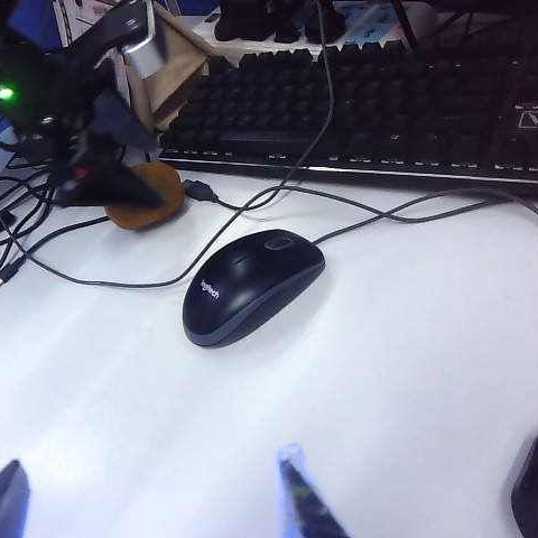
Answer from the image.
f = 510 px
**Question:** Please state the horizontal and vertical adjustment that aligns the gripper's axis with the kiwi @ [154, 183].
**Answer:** 3.7 centimetres to the left; 8.5 centimetres down

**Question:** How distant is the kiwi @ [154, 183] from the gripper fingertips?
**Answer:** 36.0 centimetres

